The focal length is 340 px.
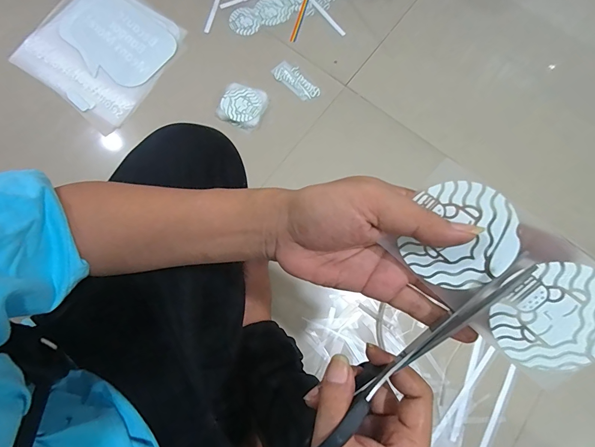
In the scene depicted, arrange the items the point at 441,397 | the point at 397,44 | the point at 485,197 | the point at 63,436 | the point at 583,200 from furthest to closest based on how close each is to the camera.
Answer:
the point at 397,44 → the point at 583,200 → the point at 441,397 → the point at 63,436 → the point at 485,197

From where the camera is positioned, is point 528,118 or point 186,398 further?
point 528,118

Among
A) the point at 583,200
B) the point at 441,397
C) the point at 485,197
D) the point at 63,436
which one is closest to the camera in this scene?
the point at 485,197

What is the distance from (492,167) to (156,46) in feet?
2.284

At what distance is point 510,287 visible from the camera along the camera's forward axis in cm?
21.3

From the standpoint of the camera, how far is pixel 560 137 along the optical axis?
25.82 inches

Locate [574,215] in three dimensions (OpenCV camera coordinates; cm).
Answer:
(50.6, -1.4, 65.7)

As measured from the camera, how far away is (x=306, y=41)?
0.716m

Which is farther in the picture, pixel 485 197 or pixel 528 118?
pixel 528 118

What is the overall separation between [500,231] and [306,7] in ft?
2.317

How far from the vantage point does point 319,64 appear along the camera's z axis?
0.708 metres

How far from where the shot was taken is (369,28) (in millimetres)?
739

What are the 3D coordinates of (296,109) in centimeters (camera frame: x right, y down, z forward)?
(-0.4, -22.5, 67.5)

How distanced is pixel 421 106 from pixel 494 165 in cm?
17.5

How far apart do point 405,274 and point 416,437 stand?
0.115 metres

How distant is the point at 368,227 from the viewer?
0.708ft

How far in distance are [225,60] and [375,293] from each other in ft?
1.999

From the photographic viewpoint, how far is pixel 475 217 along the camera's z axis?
21.8 cm

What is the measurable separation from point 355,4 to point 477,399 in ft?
2.654

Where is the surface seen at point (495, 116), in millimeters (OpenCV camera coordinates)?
(374, -202, 669)

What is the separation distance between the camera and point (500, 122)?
2.186ft

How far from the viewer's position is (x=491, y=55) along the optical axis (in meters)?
0.724

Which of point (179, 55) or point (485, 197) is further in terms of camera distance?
point (179, 55)
